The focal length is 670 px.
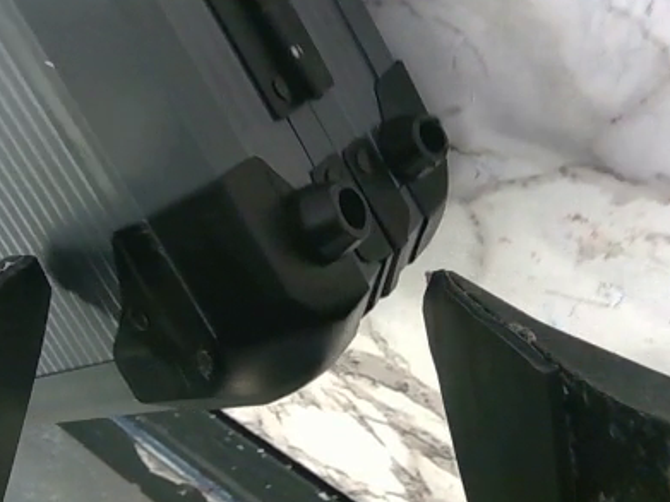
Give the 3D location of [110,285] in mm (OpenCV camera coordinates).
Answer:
(-47, 7, 136)

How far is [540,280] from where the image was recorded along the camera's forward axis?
20.6 cm

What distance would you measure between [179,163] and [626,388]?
0.254ft

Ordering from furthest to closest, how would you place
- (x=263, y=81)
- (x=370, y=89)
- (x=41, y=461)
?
(x=41, y=461) → (x=370, y=89) → (x=263, y=81)

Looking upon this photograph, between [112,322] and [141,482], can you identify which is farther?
[141,482]

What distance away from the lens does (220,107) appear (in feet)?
0.403

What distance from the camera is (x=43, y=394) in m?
0.179

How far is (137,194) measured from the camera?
0.389 feet

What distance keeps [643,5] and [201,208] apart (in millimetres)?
110

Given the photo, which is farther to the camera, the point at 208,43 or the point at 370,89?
the point at 370,89

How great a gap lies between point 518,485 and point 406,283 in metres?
0.133

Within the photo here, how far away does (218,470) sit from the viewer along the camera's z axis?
37.1cm

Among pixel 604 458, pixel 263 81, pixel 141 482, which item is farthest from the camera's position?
pixel 141 482

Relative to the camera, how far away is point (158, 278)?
0.411 feet

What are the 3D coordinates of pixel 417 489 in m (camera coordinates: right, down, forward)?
(0.033, 0.097, 0.289)

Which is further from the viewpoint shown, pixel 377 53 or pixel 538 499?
pixel 377 53

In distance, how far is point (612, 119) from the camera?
171mm

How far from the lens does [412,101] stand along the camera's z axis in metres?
0.178

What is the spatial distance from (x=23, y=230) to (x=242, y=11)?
0.224 ft

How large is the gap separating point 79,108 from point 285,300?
51mm

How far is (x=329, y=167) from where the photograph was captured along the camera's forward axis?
0.481 feet

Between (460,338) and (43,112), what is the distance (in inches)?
3.43

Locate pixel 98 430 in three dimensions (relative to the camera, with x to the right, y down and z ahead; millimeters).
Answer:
(-153, 116, 427)
